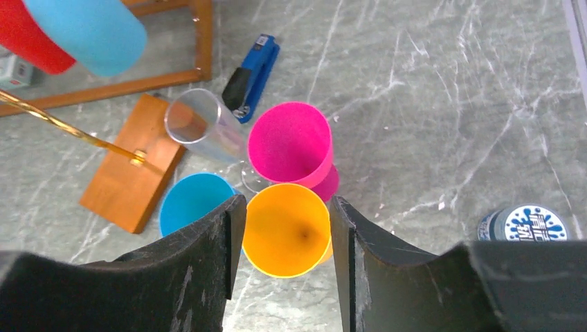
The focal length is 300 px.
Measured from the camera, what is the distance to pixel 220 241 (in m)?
0.11

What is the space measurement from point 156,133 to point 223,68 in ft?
0.53

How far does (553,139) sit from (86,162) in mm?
728

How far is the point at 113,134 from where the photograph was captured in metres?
0.53

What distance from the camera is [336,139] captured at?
45.4 cm

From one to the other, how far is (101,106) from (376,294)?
0.64 m

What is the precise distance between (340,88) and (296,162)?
0.17 metres

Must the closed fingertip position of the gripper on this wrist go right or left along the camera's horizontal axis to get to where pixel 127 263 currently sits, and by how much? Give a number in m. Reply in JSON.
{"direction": "left", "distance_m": 0.032}

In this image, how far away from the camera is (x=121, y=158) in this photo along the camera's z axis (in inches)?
19.30

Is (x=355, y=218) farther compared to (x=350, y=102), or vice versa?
(x=350, y=102)

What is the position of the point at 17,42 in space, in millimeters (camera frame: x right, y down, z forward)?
(-303, -131, 321)

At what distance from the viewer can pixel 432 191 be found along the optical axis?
408mm

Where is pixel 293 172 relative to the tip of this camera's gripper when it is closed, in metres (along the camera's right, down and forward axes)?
(-0.001, -0.009, 0.225)

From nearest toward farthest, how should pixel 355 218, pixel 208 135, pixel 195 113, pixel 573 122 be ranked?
pixel 355 218 → pixel 208 135 → pixel 195 113 → pixel 573 122

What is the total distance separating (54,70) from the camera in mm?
351

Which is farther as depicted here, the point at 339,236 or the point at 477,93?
the point at 477,93

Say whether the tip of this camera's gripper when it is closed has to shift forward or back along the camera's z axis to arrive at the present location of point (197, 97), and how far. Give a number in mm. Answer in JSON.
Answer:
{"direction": "forward", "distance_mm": 128}

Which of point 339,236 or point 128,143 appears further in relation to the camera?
point 128,143

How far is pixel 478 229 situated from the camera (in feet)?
1.24

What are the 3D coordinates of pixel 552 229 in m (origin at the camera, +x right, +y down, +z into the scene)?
(0.264, 0.068, 0.310)

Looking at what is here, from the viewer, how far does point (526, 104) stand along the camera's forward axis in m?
0.42

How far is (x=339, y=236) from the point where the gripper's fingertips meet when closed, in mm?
44

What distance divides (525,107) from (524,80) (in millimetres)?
43

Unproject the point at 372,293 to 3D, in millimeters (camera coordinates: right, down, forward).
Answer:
(16, 28, 66)

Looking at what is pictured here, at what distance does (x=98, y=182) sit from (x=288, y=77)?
355mm

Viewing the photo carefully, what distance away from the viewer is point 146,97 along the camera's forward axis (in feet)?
1.69

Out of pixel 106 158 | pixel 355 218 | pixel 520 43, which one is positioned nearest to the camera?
pixel 355 218
